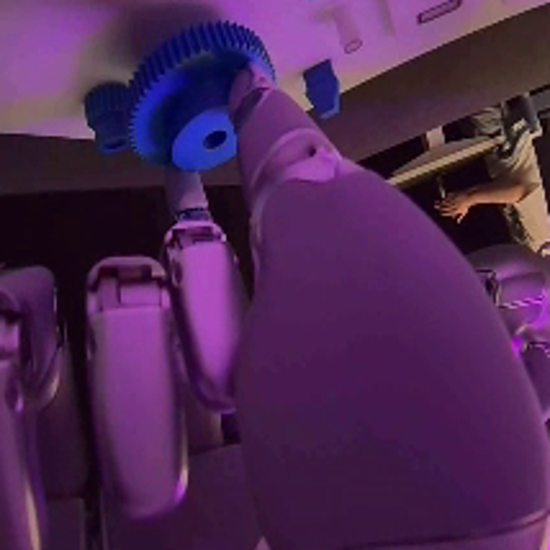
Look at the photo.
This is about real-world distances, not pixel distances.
What's the as-the-crow-flies distance from the spot at pixel (330, 68) to the spot at pixel (461, 42)? Answer in a sentence.
=> From the spot at pixel (330, 68) to the spot at pixel (461, 42) it is 11.8 cm.
Which is nearer to us in this shot, the spot at pixel (355, 96) or the spot at pixel (461, 42)? Answer in a sentence.
=> When the spot at pixel (355, 96) and the spot at pixel (461, 42) are compared by distance to the camera, the closer is the spot at pixel (461, 42).
Looking at this photo, would you say the spot at pixel (78, 70) is nearer to the camera than the spot at pixel (523, 137)? (Y/N)
=> Y
Which of the spot at pixel (523, 109) and the spot at pixel (330, 68) is at the front, depth-wise? Answer in a sentence.
=> Measured from the camera, the closer of the spot at pixel (523, 109) and the spot at pixel (330, 68) is the spot at pixel (330, 68).
distance from the spot at pixel (523, 109) to the spot at pixel (355, 96)? Answer in a sentence.
=> The spot at pixel (523, 109) and the spot at pixel (355, 96) are 123.3 cm apart.
Give me the direct distance from the spot at pixel (78, 70) to the spot at pixel (523, 137). Answer in a sentence.
=> The actual distance between the spot at pixel (78, 70) and the spot at pixel (523, 137) is close to 151.3 cm.
Camera-to-spot at pixel (258, 21) range? Answer in a sentence.
=> By my estimate, the spot at pixel (258, 21) is 13.3 cm from the camera.
